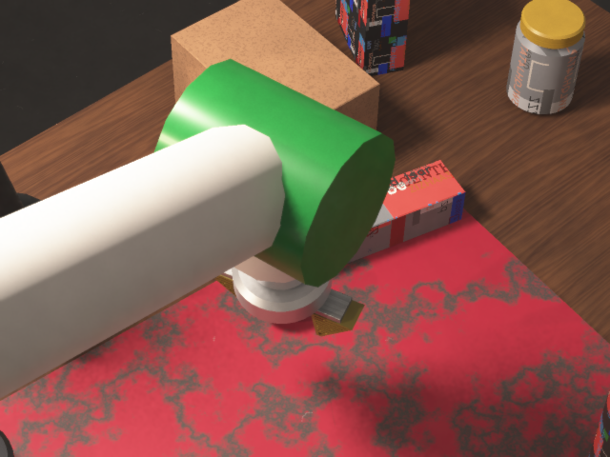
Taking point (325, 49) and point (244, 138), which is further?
point (325, 49)

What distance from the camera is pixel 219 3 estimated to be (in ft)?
8.70

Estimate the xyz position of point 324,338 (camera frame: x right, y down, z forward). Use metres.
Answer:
(0.015, 0.087, 1.153)

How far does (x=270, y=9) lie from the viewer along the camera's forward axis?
1.28 meters

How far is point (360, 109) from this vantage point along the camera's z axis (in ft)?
4.04

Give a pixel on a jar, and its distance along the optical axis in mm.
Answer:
[546, 56], 1264 mm

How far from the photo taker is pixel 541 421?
1106 mm

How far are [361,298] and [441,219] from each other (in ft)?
0.34

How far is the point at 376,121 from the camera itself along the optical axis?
1259 millimetres

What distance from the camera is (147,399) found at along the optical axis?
3.651 feet

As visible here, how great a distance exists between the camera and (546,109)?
1.31 meters

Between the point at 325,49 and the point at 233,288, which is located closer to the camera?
the point at 233,288

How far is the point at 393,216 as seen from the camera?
1.19 meters

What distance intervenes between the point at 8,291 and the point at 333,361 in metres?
0.51

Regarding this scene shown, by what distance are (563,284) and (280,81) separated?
0.29 metres

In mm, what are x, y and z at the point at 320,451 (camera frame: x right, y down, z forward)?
(12, 167, 1085)

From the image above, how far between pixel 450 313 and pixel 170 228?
0.46 metres
